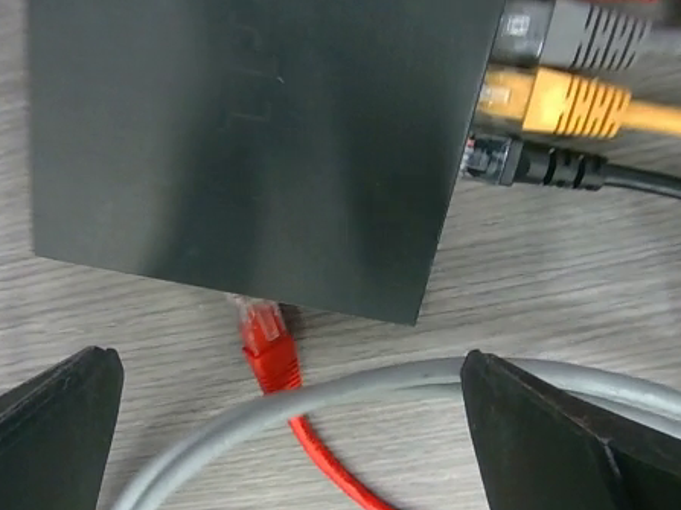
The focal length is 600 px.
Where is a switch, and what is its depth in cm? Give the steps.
Position in the image: (259, 96)
Endpoints: (29, 126), (468, 126)
Apparent size = 468 - 29 = 439 px
Actual size ≈ 10.1 cm
Depth = focal length × actual size / apparent size = 600 × 10.1 / 439 = 13.8 cm
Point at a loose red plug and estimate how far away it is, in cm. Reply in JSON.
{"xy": [268, 346], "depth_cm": 17.3}
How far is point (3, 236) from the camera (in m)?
0.179
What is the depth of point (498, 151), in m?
0.140
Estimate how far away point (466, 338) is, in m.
0.180
